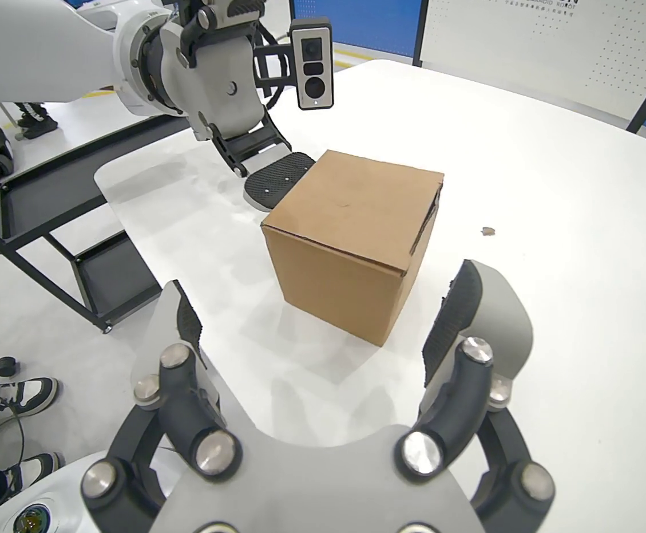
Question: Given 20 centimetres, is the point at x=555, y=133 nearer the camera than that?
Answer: nope

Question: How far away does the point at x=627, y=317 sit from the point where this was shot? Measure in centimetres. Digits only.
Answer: 18.6

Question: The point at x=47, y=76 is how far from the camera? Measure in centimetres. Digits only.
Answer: 20.2

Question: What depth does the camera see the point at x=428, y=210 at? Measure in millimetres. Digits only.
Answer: 150

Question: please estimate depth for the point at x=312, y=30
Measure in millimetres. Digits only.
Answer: 204

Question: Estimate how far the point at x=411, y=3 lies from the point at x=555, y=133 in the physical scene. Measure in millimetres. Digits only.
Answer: 2284

